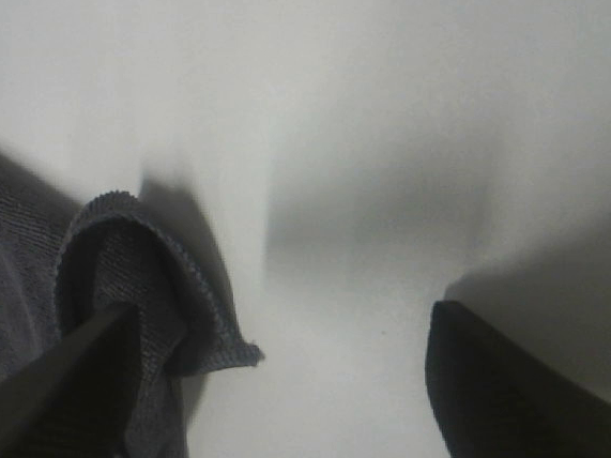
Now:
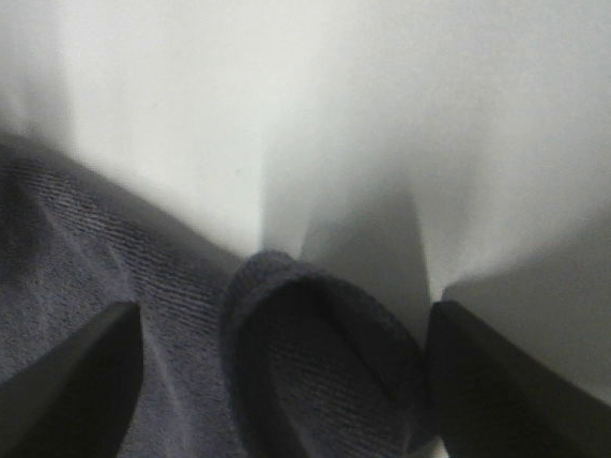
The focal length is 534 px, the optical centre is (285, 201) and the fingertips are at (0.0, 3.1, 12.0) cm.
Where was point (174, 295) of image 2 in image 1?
[22, 229]
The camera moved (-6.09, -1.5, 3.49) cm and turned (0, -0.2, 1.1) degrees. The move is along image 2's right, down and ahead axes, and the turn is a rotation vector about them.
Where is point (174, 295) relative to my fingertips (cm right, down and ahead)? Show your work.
Match in image 1: (22, 229)
Lens distortion: small
Without the rotation = (22, 229) rotated by (0, 0.2, -1.1) degrees = (25, 234)
Disparity in x = 25 - 174 = -149 px
Pixels from centre = 25 - 285 = -260 px
Depth = (focal length * move right - pixels from centre * move ahead) / disparity = (534 * (-6.09) - (-260) * 3.49) / (-149) = (-3252.06 - (-907.4)) / (-149) = -2344.66 / (-149) = 15.7 cm
Right of the camera = (x - centre x) * depth / focal length = (174 - 285) * 15.7 / 534 = -3.3 cm
Down from the camera = (y - centre y) * depth / focal length = (295 - 201) * 15.7 / 534 = 2.8 cm
Offset = (right, down, depth) - fingertips = (-3.3, 2.8, 15.7) - (0.0, 3.1, 12.0) = (-3.3, -0.3, 3.7) cm
Between the fingers? no
